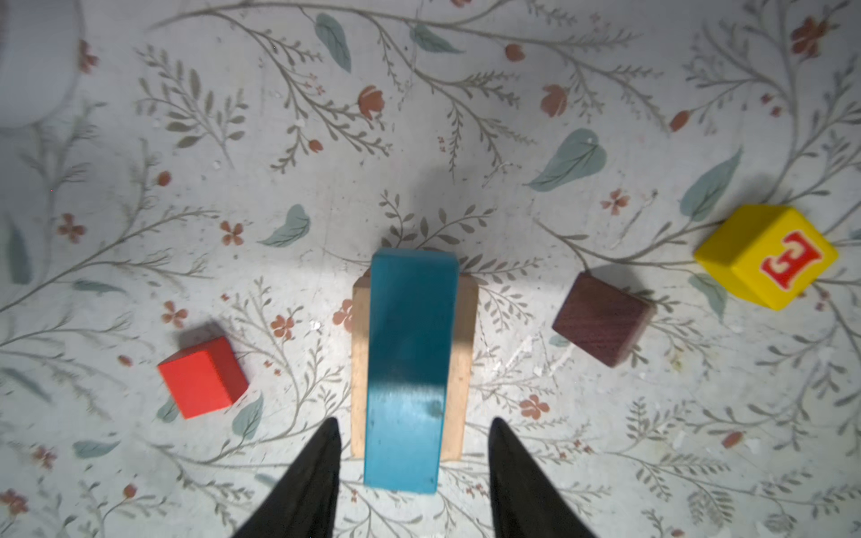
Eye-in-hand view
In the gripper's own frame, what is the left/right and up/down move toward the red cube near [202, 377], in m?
To line the gripper up with the red cube near [202, 377] in its own frame, it should move 0.102 m to the left and 0.026 m down.
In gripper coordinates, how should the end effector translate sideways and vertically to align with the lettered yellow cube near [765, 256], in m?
Go 0.137 m to the right and 0.037 m up.
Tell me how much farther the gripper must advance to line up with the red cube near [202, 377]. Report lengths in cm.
Looks like 4.8 cm.
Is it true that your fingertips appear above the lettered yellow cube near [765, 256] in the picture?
No.
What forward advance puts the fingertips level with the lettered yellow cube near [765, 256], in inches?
Approximately 1.7 in.
